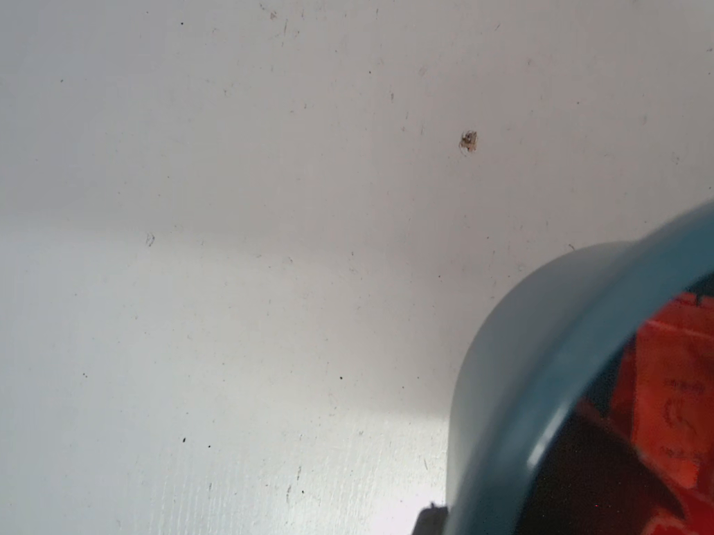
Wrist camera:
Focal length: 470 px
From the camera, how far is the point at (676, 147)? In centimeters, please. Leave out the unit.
23.3
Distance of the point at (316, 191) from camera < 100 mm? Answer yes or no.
no
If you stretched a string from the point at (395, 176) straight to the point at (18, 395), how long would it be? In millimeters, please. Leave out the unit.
209
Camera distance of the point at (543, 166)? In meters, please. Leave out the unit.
0.235
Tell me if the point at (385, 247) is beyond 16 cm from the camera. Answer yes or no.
yes
